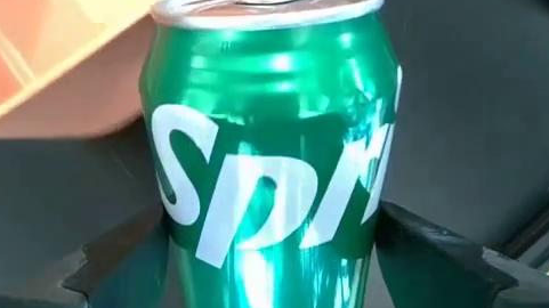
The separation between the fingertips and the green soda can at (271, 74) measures 0.053 m.
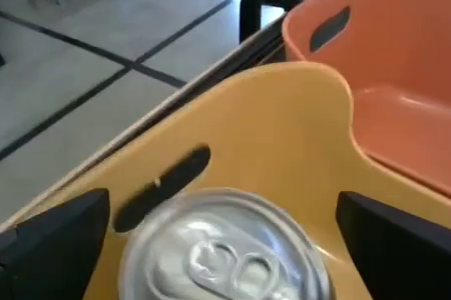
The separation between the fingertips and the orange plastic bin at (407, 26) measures 0.270 m.
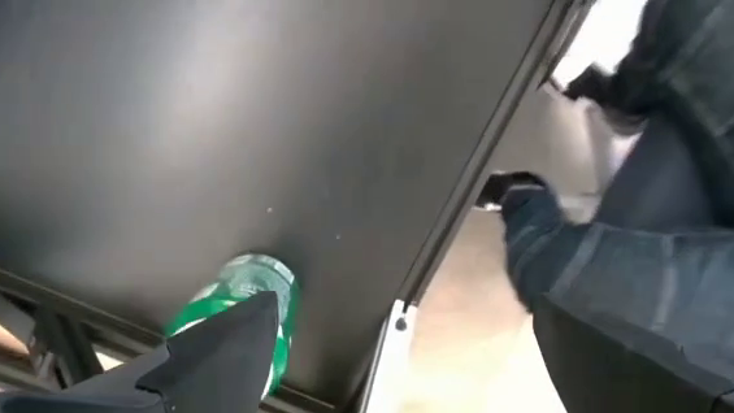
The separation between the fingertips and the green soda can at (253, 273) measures 0.215 m.
